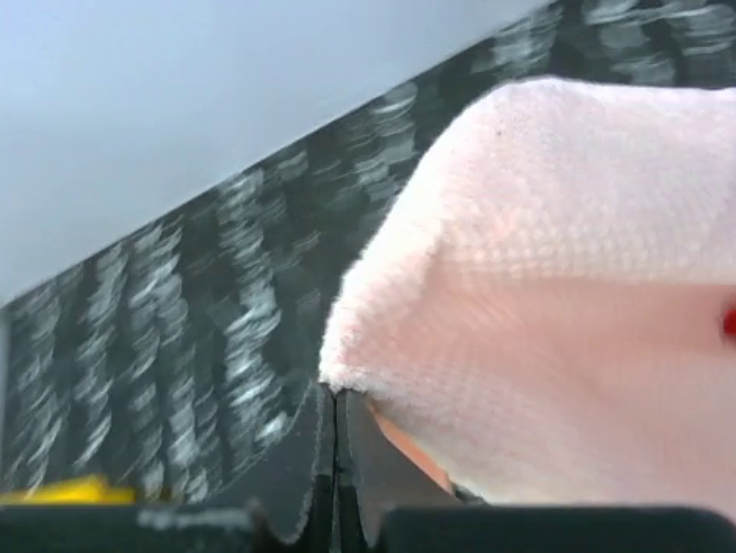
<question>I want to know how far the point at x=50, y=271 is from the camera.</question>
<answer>90.0 cm</answer>
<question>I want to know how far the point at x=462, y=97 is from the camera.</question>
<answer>60.5 cm</answer>
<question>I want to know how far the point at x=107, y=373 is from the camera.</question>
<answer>77.4 cm</answer>
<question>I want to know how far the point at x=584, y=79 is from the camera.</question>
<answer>54.4 cm</answer>
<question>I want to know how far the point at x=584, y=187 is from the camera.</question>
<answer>17.3 cm</answer>
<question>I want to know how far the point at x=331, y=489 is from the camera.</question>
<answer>8.4 cm</answer>
